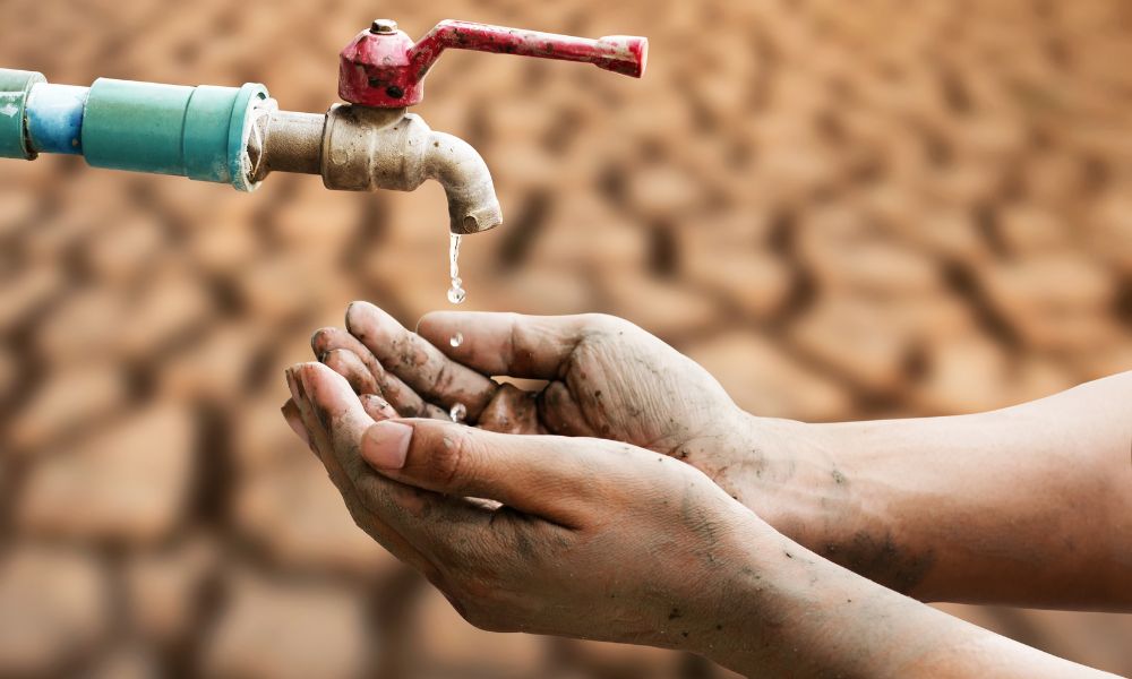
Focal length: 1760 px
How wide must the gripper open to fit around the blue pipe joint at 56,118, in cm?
Around 2.1 centimetres.
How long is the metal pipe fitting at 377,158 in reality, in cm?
Around 8.0 centimetres.
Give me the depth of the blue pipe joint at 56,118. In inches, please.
Around 21.7 inches.
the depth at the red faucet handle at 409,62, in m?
Around 0.562 metres.
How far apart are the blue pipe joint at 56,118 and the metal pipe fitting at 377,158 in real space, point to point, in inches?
Around 4.0 inches.
